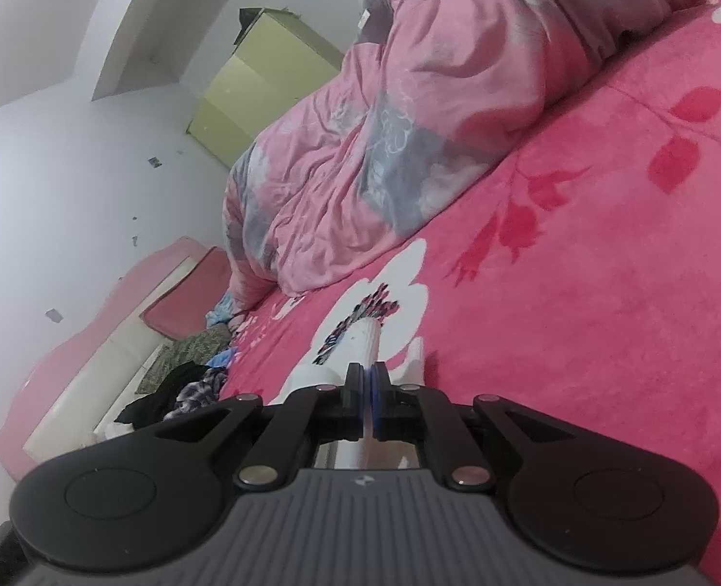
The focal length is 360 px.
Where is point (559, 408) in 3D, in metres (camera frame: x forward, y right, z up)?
(0.119, 0.076, -0.045)

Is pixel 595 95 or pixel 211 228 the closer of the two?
pixel 595 95

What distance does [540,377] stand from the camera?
0.453 ft

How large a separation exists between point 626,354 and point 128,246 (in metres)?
1.971

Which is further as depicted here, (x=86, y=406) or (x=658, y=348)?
(x=86, y=406)

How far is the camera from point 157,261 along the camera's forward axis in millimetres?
1590

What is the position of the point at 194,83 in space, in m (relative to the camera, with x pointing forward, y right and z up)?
(2.390, -1.372, 1.712)

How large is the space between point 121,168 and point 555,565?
2369 mm

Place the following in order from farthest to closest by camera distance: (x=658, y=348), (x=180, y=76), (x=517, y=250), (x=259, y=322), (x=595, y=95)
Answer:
(x=180, y=76), (x=259, y=322), (x=595, y=95), (x=517, y=250), (x=658, y=348)

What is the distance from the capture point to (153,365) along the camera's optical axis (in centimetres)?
126.4

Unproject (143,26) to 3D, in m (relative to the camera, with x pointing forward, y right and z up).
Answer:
(1.578, -1.452, 1.756)

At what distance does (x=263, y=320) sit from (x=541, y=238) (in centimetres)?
83.8

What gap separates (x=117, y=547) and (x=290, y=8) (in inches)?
109.08

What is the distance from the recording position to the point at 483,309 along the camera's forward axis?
21.3 centimetres

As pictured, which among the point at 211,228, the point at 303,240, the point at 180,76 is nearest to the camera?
the point at 303,240

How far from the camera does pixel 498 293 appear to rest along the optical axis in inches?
8.32

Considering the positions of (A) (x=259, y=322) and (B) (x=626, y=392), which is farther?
(A) (x=259, y=322)

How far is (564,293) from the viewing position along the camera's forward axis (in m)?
0.161

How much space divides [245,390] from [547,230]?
0.519 metres

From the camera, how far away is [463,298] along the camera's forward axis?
24.3 cm

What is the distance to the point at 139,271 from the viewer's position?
150.8 cm

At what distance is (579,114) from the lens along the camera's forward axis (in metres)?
0.271

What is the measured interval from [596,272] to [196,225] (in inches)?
83.96
